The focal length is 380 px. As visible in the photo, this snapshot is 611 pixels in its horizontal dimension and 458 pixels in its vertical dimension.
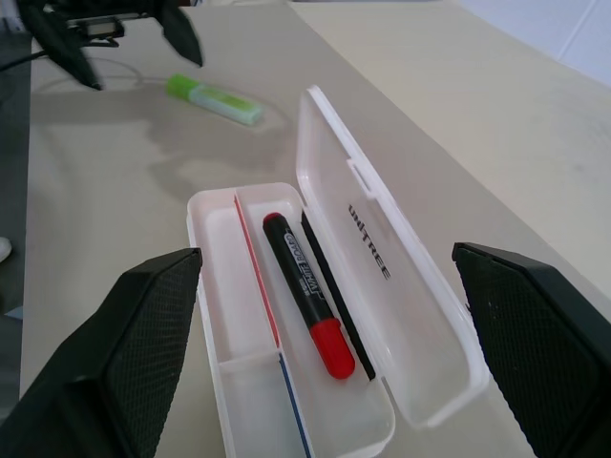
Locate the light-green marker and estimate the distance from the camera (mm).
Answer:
[215,99], 394 mm

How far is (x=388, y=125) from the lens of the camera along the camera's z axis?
1.387ft

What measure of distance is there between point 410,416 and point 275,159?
0.797 feet

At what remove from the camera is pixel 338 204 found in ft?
0.824

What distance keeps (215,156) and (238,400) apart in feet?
0.719

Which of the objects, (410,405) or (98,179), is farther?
(98,179)

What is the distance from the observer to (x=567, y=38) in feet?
1.918

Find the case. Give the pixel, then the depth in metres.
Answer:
(221, 285), 0.269 metres

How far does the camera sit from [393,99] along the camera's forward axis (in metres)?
0.461

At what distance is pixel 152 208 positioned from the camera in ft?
0.983

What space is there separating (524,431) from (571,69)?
71.4 cm

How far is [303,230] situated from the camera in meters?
0.293

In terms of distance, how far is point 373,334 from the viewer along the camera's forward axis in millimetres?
230

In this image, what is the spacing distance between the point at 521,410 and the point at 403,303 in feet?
0.398

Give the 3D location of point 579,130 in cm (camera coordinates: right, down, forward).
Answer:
(34.6, -12.3, 46.2)

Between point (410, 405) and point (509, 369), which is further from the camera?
point (410, 405)

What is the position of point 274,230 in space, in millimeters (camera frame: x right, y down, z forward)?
(-19, 1, 275)

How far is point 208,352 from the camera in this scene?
0.763 ft

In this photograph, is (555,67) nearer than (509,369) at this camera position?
No
